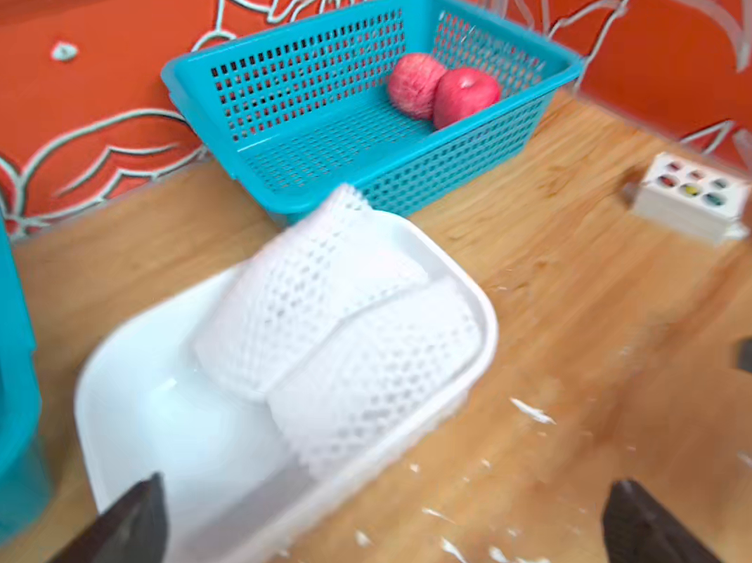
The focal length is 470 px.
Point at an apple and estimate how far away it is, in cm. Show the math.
Position in the image: (468, 90)
Endpoints: (434, 106), (493, 77)
Apparent size = √((493 - 434)² + (106 - 77)²) = 66 px
True size ≈ 6.8 cm
Depth = focal length · true size / apparent size = 470 · 6.8 / 66 = 48.4 cm
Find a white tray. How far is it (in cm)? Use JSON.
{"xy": [159, 420], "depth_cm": 32.2}
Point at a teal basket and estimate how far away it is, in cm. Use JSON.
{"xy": [280, 96], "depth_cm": 54.7}
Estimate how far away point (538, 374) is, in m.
0.354
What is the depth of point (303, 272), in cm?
30.7
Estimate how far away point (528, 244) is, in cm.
44.6
